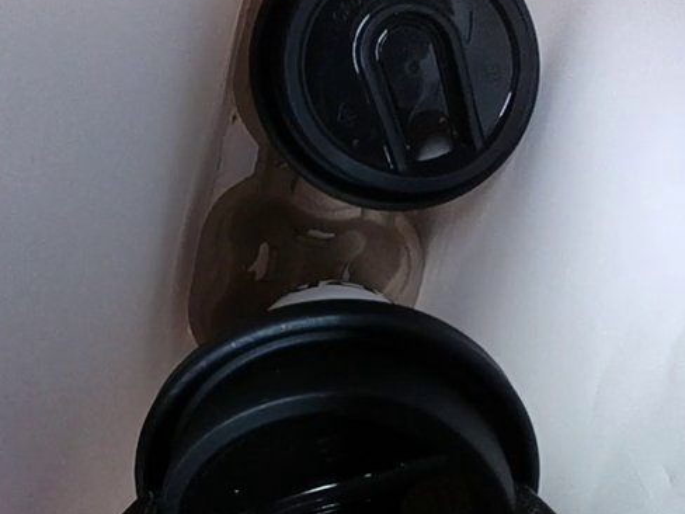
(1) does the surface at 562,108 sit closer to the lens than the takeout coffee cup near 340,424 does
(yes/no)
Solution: no
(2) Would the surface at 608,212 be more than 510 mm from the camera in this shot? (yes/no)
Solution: no
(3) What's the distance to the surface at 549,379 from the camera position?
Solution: 228 mm
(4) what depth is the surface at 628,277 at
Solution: 204 mm
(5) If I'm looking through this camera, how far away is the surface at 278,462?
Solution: 76 mm
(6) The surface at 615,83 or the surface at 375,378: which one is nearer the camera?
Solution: the surface at 375,378
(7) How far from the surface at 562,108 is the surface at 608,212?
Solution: 54 mm
